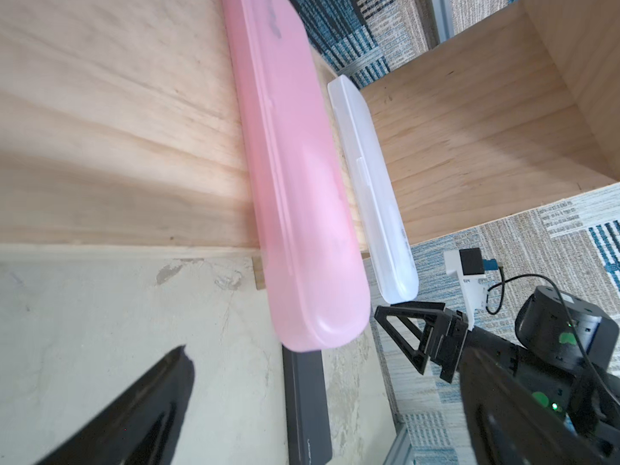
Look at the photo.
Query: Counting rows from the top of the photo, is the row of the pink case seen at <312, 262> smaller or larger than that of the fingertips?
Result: smaller
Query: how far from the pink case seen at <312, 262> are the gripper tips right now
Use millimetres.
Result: 41 mm
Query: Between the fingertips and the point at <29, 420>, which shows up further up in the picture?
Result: the fingertips
